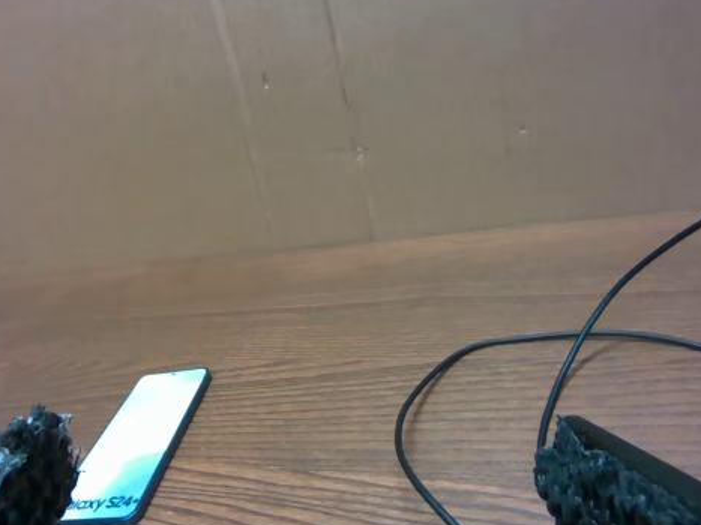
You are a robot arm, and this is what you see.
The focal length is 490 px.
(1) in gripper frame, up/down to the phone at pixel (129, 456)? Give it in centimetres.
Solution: down: 22.5
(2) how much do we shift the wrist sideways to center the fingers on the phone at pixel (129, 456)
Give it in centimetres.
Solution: left: 14.7
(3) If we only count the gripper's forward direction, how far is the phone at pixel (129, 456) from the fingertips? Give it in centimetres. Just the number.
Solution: 20.7
